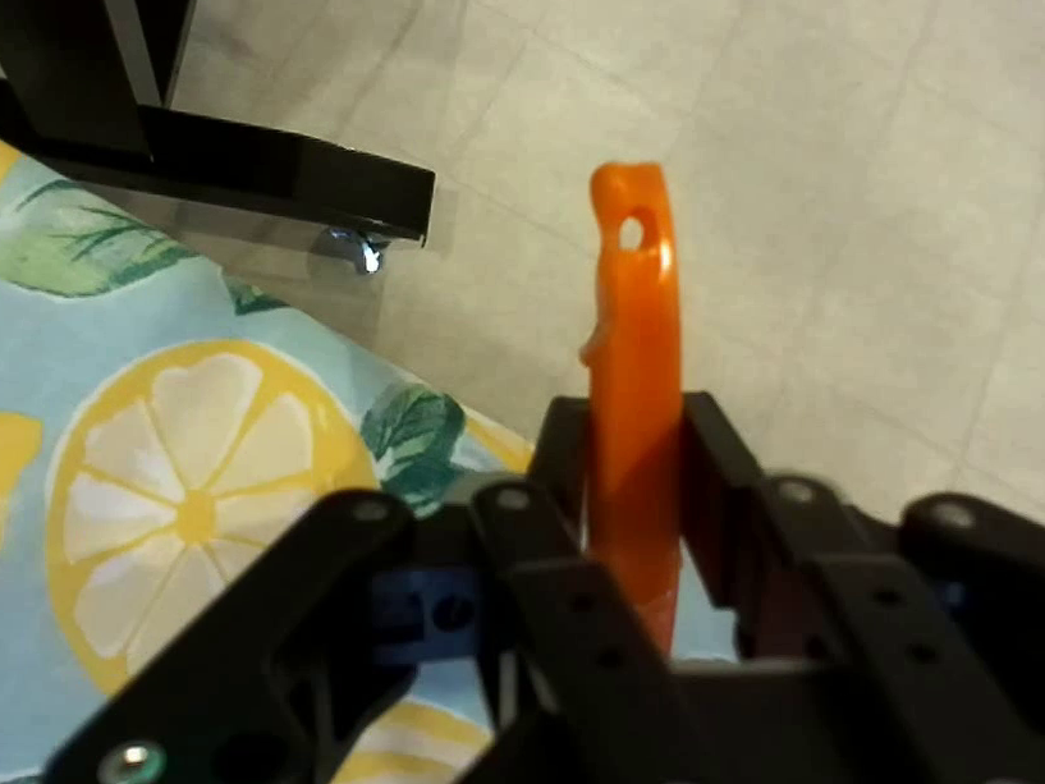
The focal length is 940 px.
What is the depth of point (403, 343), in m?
1.028
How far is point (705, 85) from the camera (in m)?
1.198
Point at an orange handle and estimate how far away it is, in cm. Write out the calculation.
Location: (633, 351)
Endpoints: (591, 409), (682, 407)
Span in the image = √((682 - 591)² + (409 - 407)²) = 91 px
True span ≈ 1.5 cm
Distance = focal length × true span / span in the image = 940 × 1.5 / 91 = 15.5 cm
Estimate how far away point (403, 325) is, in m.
1.035
